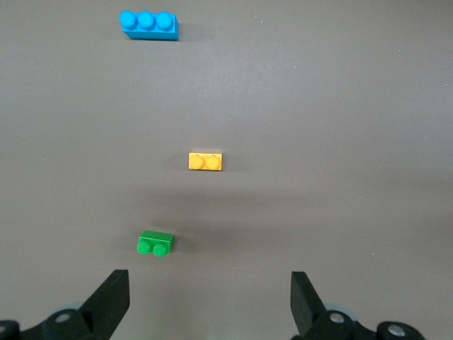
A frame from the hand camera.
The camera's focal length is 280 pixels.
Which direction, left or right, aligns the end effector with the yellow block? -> Left, that's it.
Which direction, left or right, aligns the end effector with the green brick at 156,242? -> Left, that's it.
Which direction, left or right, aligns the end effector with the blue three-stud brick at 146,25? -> Left, that's it.
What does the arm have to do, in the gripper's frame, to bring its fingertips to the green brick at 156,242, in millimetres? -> Go 132mm left, 107mm down and 367mm forward.
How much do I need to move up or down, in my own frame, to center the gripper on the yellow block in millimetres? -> Move 53mm up.
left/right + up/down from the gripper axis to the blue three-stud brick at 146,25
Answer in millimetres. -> Shift 126mm left and 281mm up.
